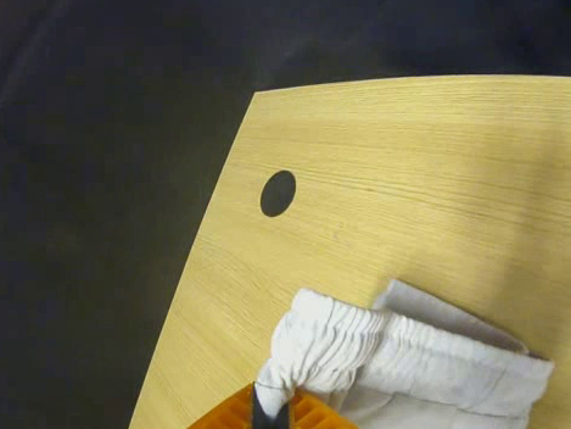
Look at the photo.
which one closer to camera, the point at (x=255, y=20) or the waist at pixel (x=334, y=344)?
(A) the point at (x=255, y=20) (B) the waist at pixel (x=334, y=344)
(B) the waist at pixel (x=334, y=344)

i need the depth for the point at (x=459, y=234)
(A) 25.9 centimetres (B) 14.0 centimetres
(A) 25.9 centimetres

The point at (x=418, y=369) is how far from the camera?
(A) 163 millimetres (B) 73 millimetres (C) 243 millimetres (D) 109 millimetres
(A) 163 millimetres

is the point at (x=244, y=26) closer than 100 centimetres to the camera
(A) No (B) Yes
(B) Yes

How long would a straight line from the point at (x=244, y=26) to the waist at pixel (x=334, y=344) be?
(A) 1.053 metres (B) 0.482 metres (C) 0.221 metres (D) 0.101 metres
(B) 0.482 metres

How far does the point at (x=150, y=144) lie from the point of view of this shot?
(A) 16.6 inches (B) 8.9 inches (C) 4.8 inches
(A) 16.6 inches

